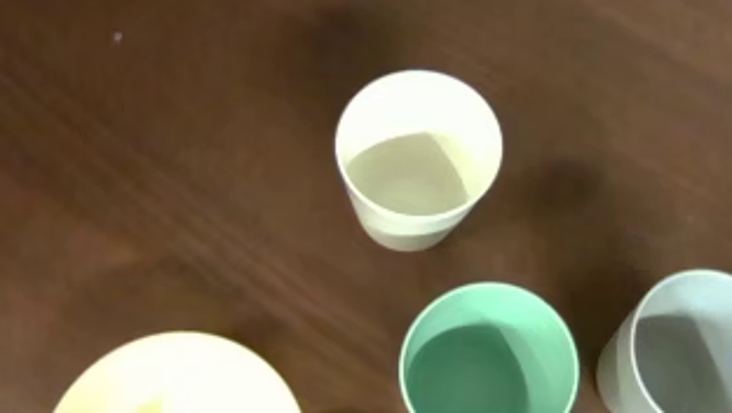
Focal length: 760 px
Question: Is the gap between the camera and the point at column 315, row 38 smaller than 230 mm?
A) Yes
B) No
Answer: B)

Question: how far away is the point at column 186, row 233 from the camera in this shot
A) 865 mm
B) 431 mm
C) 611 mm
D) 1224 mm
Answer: B)

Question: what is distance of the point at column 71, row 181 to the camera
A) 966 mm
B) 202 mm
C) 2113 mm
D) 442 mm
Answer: D)

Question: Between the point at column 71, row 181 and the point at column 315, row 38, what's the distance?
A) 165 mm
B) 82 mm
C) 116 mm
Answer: A)

